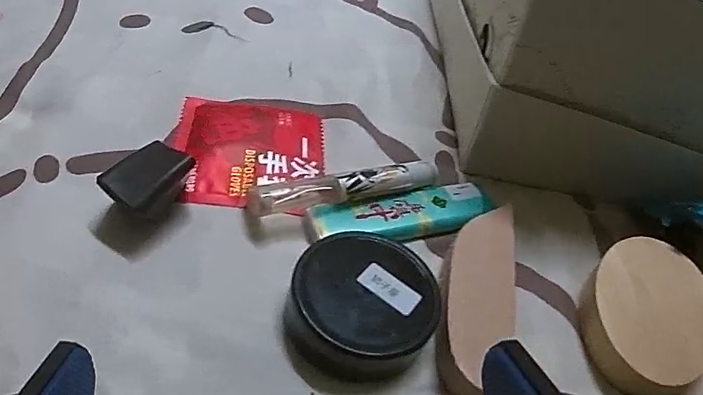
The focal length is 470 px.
Which direction, right or left, gets the black round tin located at (362,308) over to the cardboard box located at (633,94)? Answer: right
To place the pink oval block located at (481,300) at the black round tin located at (362,308), which direction across the image would it travel, left or right? Answer: left
To bring the pink oval block located at (481,300) to the red packet, is the motion to the right or to the left in the image? Answer: left
If someone dragged the red packet to the round wooden lid, would that drag bring the object closer to the camera or farther from it? Answer: closer
